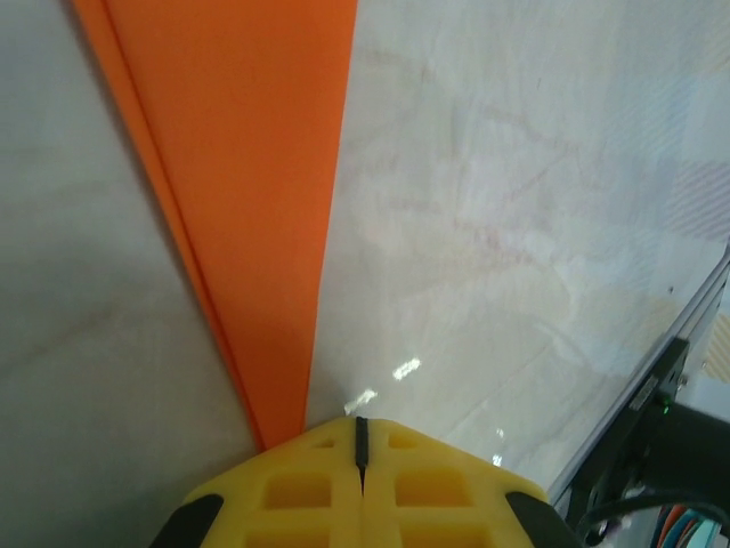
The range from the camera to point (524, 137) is 113mm.
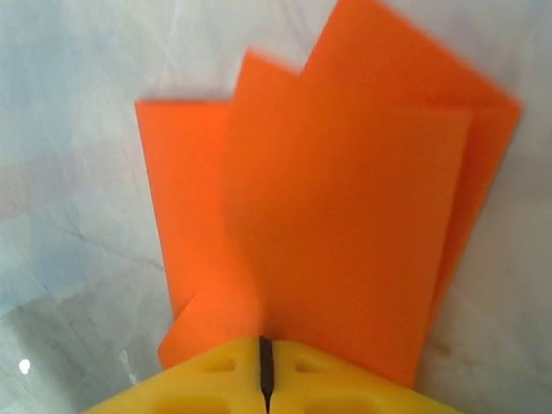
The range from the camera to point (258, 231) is 83mm.
